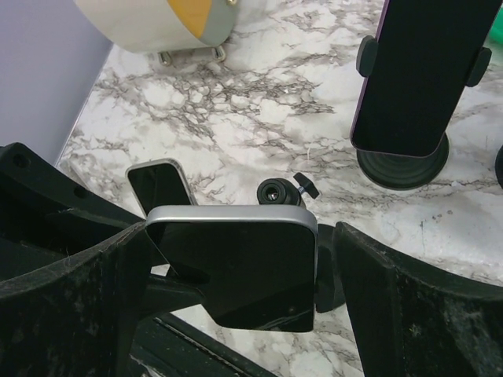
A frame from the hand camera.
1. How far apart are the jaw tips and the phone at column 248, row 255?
The phone at column 248, row 255 is 0.6 inches away.
